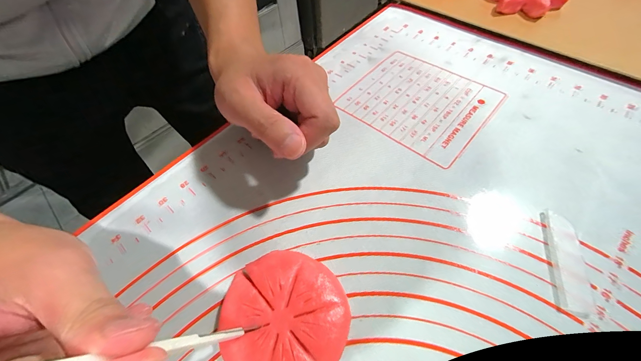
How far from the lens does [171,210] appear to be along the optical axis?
0.207m

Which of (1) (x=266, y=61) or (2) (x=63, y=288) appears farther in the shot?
(1) (x=266, y=61)

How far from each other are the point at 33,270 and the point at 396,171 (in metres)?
0.203

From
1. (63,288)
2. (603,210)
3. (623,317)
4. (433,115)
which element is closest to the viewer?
(63,288)

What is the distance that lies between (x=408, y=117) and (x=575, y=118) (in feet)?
0.405

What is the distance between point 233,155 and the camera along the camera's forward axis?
0.231 meters

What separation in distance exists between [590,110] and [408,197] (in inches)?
6.43

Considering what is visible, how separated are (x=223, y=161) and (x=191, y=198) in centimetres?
3.9

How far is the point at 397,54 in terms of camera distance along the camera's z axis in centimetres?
28.4

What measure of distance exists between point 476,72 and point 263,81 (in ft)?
0.662

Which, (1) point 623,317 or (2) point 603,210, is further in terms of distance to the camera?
(2) point 603,210

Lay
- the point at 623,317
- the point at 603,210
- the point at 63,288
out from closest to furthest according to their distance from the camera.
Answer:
the point at 63,288 < the point at 623,317 < the point at 603,210

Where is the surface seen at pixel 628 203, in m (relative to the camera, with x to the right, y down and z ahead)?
(0.199, 0.015, 0.177)

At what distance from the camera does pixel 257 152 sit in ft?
0.753

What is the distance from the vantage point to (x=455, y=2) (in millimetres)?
354

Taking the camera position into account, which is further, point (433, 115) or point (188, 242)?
point (433, 115)

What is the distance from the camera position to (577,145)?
0.659 ft

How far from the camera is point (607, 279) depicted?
15.7 cm

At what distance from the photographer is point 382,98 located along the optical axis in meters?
0.249

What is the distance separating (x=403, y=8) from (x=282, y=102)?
0.810 ft

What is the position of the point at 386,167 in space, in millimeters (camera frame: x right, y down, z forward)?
(51, -10, 211)

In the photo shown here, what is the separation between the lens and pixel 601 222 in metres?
0.173

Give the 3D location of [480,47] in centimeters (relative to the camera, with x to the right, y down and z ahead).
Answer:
(16.0, -13.3, 27.4)
